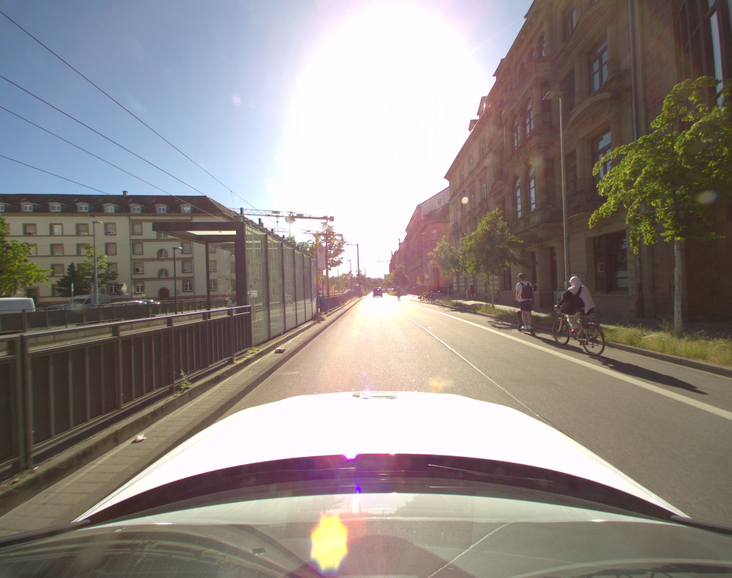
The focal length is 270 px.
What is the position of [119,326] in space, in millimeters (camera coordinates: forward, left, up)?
(2693, 2475, -379)

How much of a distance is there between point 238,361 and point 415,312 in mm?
14054

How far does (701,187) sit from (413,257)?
70.2 metres

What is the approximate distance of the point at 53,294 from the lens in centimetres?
4288

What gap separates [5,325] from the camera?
10515 millimetres

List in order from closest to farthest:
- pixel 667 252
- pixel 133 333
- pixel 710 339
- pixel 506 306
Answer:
pixel 133 333
pixel 710 339
pixel 667 252
pixel 506 306

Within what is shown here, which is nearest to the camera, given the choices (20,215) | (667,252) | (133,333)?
(133,333)

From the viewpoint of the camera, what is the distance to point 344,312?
56.0 feet

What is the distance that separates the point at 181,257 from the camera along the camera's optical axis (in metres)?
45.3

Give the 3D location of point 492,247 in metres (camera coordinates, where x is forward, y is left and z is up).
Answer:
(15.46, -6.88, 2.24)

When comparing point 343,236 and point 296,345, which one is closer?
point 296,345

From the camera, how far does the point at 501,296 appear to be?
2200 centimetres

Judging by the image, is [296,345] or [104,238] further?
[104,238]

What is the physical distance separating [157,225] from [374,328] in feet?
24.2

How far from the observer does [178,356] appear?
11.4 ft

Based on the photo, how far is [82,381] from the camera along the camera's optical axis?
2335 mm

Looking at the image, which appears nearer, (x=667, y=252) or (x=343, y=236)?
(x=667, y=252)

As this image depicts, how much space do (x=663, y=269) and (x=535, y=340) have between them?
20.8ft

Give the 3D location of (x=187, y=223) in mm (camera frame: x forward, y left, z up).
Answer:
(5690, 3820, 1299)

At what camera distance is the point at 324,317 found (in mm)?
12722

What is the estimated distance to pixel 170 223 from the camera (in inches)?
224

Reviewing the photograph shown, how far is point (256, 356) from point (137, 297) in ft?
173

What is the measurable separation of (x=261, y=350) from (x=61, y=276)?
195 ft
